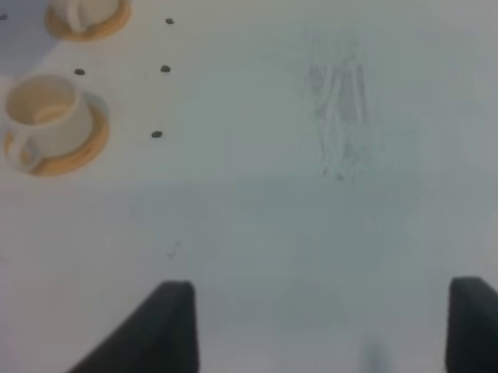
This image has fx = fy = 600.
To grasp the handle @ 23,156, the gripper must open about 21 mm.
